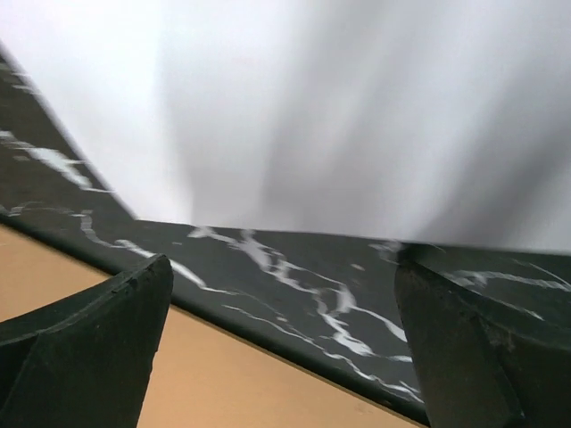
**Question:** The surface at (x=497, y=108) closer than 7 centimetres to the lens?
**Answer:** no

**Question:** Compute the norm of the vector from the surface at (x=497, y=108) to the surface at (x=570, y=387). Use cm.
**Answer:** 7.1 centimetres

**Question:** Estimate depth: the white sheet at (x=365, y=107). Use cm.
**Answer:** 11.2 centimetres

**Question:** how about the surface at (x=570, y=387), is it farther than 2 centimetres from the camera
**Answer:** yes

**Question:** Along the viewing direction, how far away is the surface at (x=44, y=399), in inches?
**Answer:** 2.8 inches

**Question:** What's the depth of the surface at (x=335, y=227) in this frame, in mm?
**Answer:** 147 millimetres

